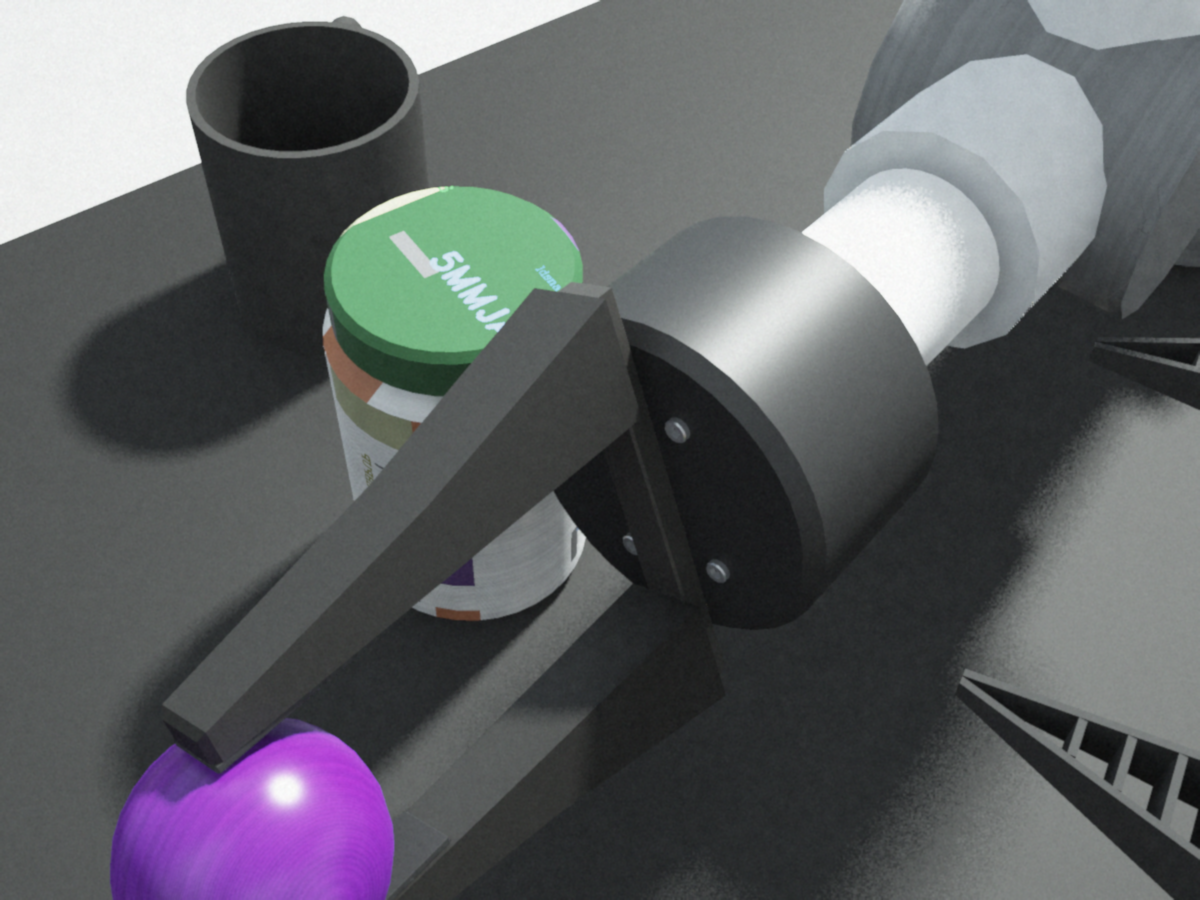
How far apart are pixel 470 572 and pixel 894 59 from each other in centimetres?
17.4

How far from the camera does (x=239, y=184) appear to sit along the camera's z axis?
397 mm

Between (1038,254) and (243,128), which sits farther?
(243,128)

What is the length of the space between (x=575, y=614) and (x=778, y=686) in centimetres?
6.2

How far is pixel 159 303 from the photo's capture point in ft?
1.518

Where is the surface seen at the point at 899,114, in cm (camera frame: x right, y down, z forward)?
(7.2, -8.1, 31.5)

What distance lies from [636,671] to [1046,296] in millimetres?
290

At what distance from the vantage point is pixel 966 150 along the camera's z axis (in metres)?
0.293

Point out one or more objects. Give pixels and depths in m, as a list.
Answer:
- mug [302, 190]: 0.393 m

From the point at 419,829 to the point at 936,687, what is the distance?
0.191 m

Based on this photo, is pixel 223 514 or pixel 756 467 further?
pixel 223 514

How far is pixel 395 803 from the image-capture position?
0.346 m

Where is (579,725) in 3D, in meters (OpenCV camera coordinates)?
(-0.004, 0.051, 0.244)

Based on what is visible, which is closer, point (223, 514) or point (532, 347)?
point (532, 347)

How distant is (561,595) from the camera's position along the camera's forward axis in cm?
38.9

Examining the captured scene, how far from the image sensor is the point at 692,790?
1.151ft

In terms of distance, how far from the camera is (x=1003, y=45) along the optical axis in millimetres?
323

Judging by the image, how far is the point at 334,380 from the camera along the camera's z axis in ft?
1.063
